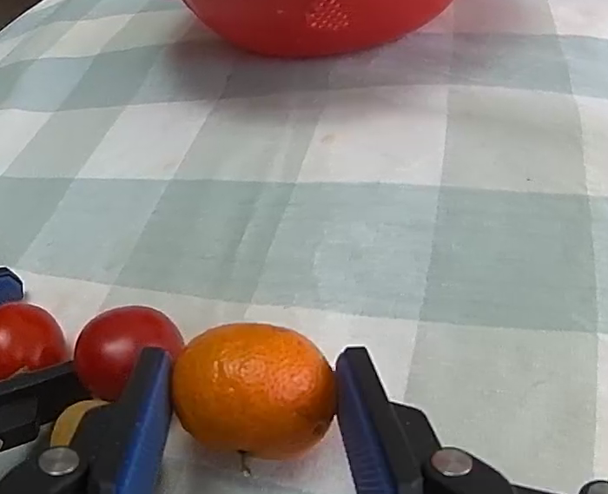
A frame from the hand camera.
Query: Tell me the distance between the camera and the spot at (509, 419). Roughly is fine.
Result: 0.12 m
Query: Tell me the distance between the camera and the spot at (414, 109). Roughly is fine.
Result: 0.20 m
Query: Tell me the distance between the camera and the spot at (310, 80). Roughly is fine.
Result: 0.23 m
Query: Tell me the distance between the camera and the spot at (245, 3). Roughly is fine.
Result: 0.19 m
